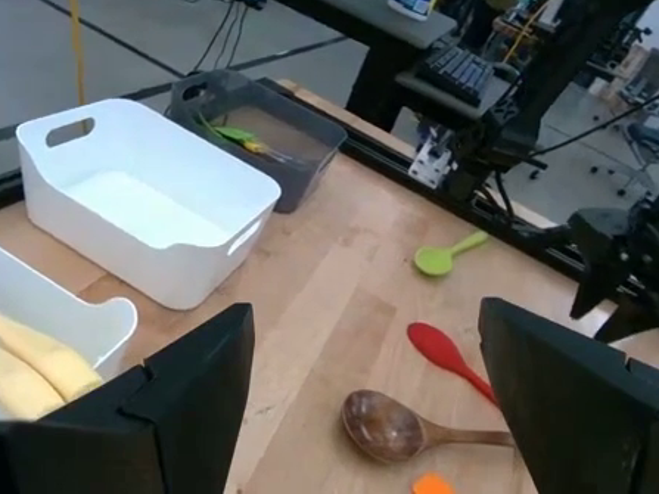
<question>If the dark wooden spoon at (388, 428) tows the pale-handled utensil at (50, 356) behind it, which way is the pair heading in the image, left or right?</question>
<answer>right</answer>
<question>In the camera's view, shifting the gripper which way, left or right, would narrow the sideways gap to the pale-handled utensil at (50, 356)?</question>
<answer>left</answer>
